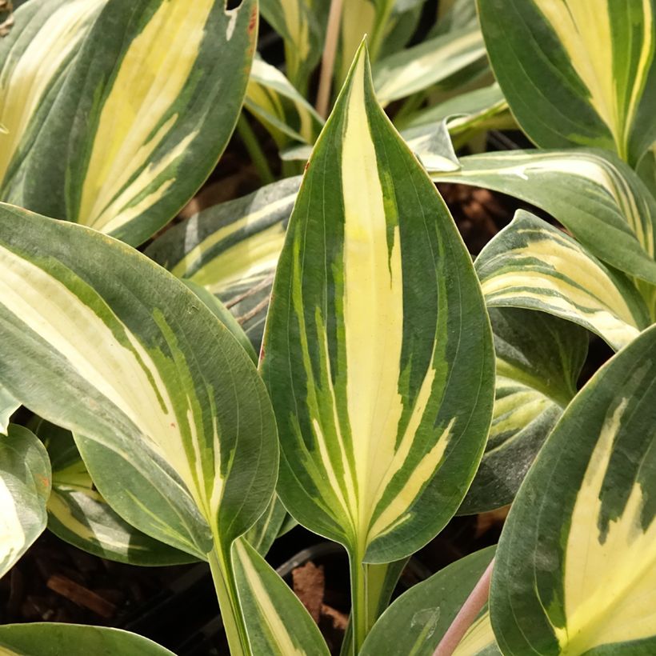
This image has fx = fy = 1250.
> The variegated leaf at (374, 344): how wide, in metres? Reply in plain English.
The width across the variegated leaf at (374, 344) works out to 0.045 meters.
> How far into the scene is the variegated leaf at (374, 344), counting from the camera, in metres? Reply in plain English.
The picture puts the variegated leaf at (374, 344) at a depth of 0.255 meters.
